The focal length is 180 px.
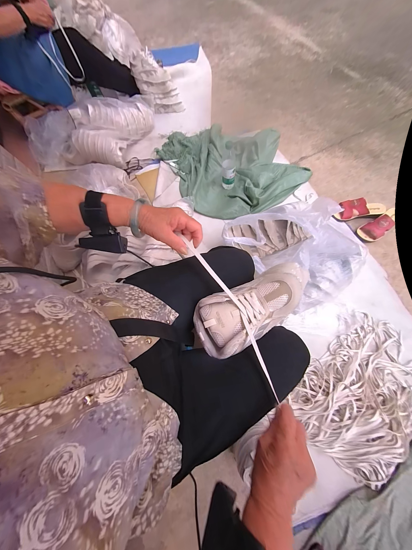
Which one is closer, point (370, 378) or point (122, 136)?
point (370, 378)

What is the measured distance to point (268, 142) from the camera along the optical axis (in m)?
0.999

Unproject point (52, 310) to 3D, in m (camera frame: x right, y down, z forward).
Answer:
(-0.152, 0.036, 0.182)

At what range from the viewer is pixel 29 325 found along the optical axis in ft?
0.517

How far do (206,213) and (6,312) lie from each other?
85.1 cm

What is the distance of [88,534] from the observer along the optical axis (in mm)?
126

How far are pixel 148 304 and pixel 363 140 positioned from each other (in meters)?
1.482

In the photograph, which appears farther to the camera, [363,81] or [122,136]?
[363,81]

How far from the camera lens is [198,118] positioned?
1.145m

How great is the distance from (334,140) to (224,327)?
1.337 m

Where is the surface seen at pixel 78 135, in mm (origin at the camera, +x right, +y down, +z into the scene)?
(-681, -742, 990)

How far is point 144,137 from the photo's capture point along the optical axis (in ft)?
3.671

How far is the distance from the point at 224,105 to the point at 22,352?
156.2 cm

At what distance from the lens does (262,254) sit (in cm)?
76.6

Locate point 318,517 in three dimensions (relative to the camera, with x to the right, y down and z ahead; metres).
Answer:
(0.353, 0.762, 0.566)

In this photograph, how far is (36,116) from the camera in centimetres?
108.1

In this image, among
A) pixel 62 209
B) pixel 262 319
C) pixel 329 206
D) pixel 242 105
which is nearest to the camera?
pixel 62 209

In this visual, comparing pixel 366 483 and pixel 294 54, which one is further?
pixel 294 54

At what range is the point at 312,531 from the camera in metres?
0.553

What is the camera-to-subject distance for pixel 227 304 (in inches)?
13.42

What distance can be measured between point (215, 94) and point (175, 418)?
1676 mm

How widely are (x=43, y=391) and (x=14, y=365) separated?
28mm

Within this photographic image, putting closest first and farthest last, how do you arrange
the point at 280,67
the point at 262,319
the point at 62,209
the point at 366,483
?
the point at 62,209 < the point at 262,319 < the point at 366,483 < the point at 280,67
